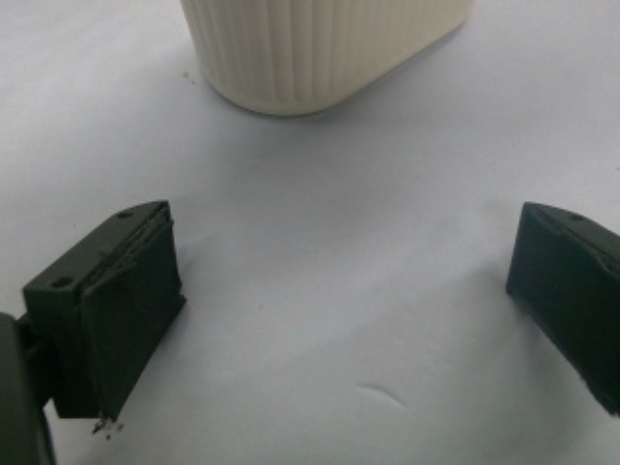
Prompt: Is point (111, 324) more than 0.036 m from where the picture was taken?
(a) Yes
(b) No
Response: a

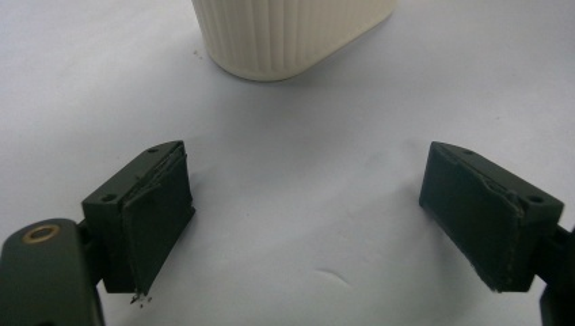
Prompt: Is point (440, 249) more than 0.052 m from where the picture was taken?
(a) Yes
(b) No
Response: a

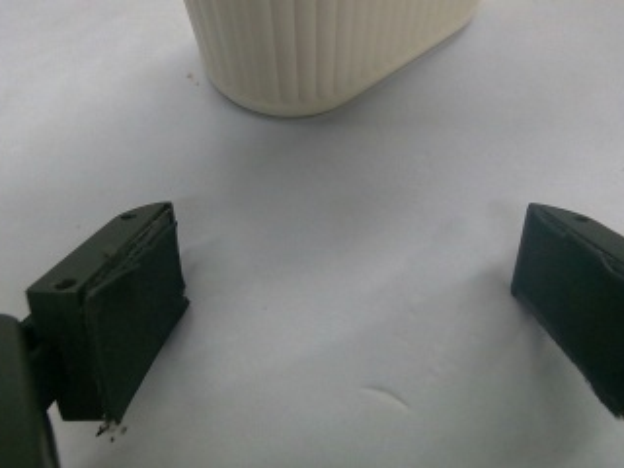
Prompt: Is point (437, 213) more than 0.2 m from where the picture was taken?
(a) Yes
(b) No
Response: b

